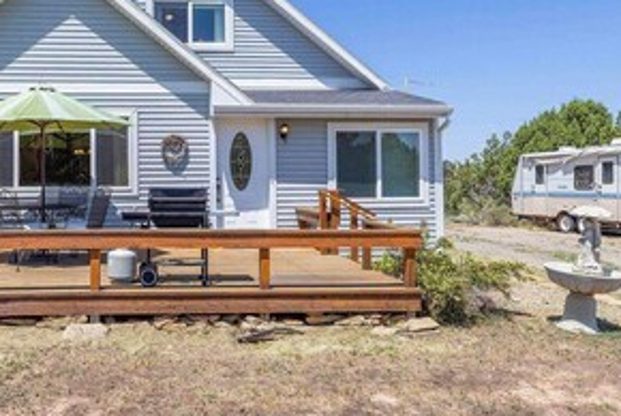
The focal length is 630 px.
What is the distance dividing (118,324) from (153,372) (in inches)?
57.7

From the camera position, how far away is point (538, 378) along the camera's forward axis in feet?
21.2

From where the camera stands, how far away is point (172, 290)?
7.25 meters

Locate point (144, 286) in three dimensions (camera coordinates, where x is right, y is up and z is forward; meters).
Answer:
(-1.98, -0.92, 7.35)

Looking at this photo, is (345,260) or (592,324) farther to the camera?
(345,260)

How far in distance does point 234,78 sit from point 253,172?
2918 mm

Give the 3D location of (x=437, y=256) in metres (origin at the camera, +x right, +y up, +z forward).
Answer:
(1.53, -0.58, 8.57)

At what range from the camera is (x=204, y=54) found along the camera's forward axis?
45.0ft

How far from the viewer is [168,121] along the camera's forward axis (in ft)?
36.5

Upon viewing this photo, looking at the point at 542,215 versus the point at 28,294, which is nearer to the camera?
the point at 28,294

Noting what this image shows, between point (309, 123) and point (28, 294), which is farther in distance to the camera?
point (309, 123)

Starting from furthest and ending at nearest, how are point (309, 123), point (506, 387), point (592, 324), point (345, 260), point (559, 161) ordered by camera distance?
point (559, 161) > point (309, 123) > point (345, 260) > point (592, 324) > point (506, 387)

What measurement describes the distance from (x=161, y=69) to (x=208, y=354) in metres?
6.36

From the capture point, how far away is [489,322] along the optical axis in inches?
327

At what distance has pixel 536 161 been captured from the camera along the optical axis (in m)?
25.8

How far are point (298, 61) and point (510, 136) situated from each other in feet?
84.0

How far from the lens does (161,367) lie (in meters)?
5.93

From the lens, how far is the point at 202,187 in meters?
11.3

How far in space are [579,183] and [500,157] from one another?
529 inches

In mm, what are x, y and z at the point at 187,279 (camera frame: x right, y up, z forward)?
(-1597, -906, 7999)

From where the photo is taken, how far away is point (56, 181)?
1056 centimetres

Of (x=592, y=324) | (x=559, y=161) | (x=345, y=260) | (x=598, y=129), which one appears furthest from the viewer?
(x=598, y=129)

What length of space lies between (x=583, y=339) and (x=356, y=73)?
820 cm
